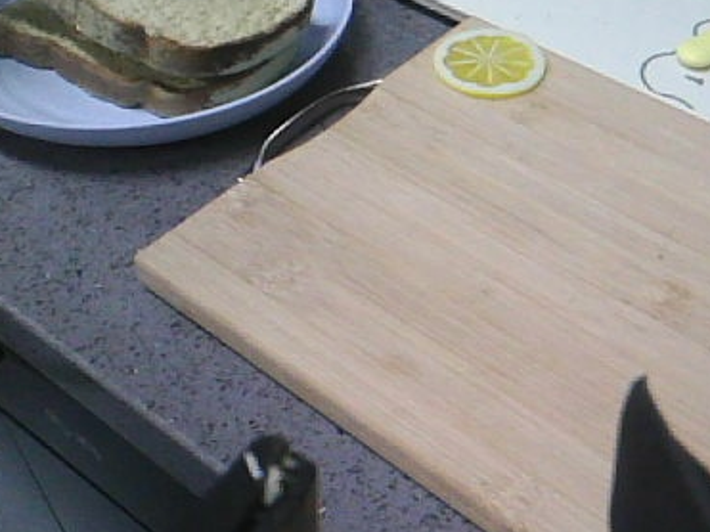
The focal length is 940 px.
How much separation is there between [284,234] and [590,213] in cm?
13.4

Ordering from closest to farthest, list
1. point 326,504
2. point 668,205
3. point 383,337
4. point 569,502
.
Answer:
point 569,502 → point 326,504 → point 383,337 → point 668,205

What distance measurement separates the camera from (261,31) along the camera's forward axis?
1.478 feet

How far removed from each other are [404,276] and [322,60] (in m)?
0.14

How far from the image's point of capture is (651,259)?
0.39m

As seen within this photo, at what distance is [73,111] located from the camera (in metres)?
0.48

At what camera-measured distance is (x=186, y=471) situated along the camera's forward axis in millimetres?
366

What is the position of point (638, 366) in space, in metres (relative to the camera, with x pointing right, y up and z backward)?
(0.108, -0.038, -0.352)

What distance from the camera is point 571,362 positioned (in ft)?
1.16

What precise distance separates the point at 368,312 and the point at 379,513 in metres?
0.08

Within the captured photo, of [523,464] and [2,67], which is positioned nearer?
[523,464]

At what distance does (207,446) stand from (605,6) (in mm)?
352

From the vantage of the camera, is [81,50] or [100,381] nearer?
[100,381]

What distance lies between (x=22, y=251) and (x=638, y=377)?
0.27 meters

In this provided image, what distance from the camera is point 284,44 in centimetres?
45.8

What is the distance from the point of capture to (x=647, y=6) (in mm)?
543

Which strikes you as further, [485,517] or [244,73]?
[244,73]

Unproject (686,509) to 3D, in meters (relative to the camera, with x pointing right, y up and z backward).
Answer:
(0.031, -0.023, -0.088)

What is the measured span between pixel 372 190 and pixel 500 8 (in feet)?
0.61

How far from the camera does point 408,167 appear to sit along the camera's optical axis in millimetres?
431

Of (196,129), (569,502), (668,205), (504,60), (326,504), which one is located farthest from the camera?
(504,60)

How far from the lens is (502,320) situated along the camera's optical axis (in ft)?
1.21

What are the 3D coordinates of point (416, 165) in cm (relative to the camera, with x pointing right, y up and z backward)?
(2.8, 4.6, -43.2)
